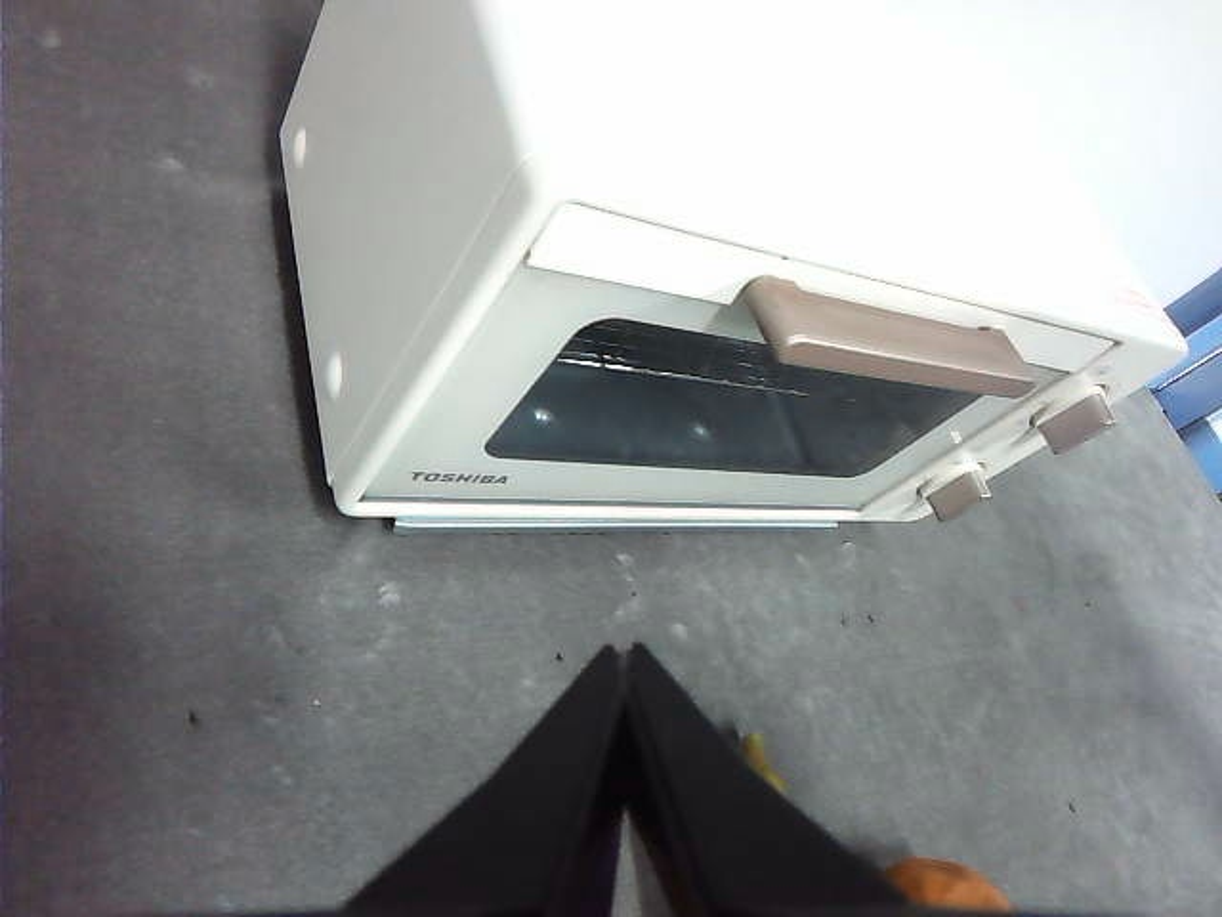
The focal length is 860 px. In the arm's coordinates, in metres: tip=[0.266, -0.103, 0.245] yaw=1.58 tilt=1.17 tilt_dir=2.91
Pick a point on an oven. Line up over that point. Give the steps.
Oven: pixel (724, 247)
Going straight down, the gripper lands: below the image
Offset right in the image ≈ 0.038 m
Offset up in the image ≈ 0.152 m
Image right, in the arm's axes = (cos(yaw), sin(yaw)) = (cos(1.58), sin(1.58)) = (-0.009, 1.000)
Image up, in the arm's axes = (-sin(yaw), cos(yaw)) = (-1.000, -0.009)
Move = offset right · image right + offset up · image up = 0.038 · (-0.009, 1.000) + 0.152 · (-1.000, -0.009) = (-0.152, 0.037) m
Goal = tip + move = (0.266, -0.103) + (-0.152, 0.037) = (0.114, -0.066) m
Length of the move = √((-0.152)² + 0.037²) = 0.156 m
Lined up before the move (within 0.02 m)? 0.156 ≥ 0.02, so no
